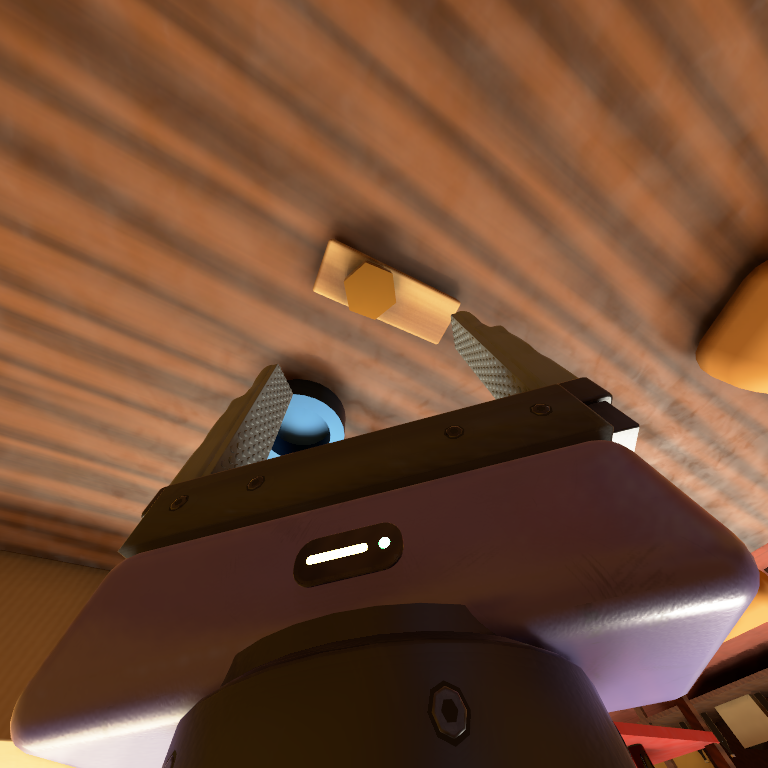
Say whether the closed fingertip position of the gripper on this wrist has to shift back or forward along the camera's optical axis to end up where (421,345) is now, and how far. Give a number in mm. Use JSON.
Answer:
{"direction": "forward", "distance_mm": 144}

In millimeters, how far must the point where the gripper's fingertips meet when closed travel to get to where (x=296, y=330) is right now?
155

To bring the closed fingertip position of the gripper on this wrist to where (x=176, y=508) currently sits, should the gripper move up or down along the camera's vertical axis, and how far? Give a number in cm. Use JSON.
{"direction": "down", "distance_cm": 4.8}

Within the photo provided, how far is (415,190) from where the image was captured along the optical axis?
258 millimetres

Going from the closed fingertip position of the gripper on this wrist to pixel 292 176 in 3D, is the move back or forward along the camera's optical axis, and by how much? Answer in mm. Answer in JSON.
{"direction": "forward", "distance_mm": 62}

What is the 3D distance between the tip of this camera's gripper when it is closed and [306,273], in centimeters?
14.9

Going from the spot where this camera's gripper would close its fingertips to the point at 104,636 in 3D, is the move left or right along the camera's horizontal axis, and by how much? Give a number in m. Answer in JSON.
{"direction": "left", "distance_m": 0.036}

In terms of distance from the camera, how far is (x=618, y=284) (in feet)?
1.022

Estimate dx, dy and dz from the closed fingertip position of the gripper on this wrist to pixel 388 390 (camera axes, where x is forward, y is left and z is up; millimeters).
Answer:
(168, -16, -26)

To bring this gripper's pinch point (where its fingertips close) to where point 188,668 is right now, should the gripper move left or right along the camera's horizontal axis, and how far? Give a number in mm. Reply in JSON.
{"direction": "left", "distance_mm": 18}

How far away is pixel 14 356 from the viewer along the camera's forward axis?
30.1cm

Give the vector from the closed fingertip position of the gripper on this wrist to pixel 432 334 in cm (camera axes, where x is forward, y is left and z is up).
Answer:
(11.9, -6.1, 3.4)

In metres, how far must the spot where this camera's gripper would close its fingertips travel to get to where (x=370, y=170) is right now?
0.178

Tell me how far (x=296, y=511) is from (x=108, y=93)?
34.2 centimetres

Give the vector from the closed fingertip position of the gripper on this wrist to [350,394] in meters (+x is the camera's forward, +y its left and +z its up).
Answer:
(0.167, 0.031, -0.031)

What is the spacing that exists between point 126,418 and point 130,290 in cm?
15.9

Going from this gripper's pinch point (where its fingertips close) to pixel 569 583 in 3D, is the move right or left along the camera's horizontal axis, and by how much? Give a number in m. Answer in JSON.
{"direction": "right", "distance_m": 0.035}

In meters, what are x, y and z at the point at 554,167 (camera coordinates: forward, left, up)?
(0.257, -0.152, 0.193)

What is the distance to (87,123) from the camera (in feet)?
0.728

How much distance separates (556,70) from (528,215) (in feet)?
0.323
